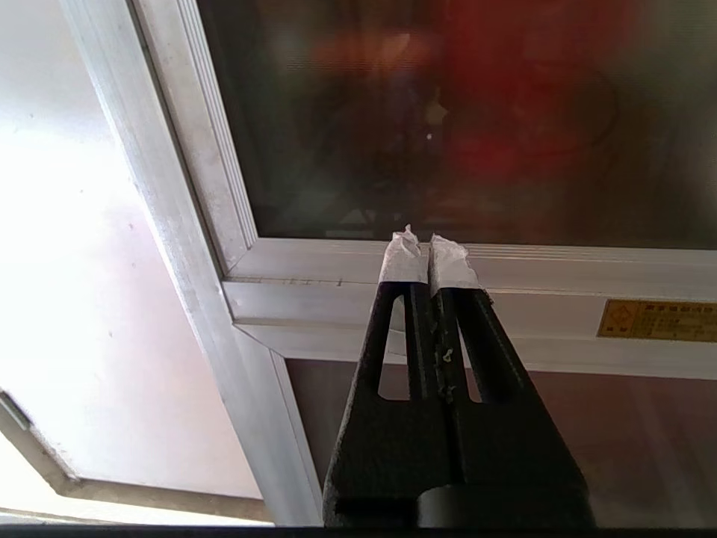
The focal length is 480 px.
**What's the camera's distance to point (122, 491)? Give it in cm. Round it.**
108

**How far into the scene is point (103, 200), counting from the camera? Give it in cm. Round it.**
61

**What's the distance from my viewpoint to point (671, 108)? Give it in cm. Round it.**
26

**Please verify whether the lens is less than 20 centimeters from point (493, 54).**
no

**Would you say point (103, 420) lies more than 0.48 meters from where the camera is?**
yes

